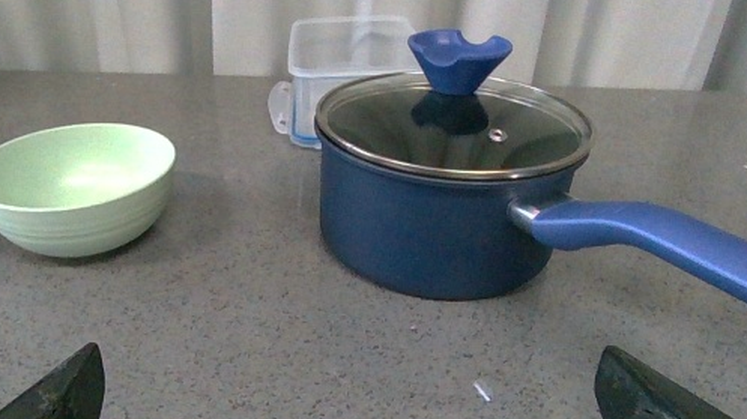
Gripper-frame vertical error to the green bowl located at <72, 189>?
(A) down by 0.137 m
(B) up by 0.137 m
A
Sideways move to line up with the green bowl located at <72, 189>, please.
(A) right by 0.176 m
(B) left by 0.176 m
B
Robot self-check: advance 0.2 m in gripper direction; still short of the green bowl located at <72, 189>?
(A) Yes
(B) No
A
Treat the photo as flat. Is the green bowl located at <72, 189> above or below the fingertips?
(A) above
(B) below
A
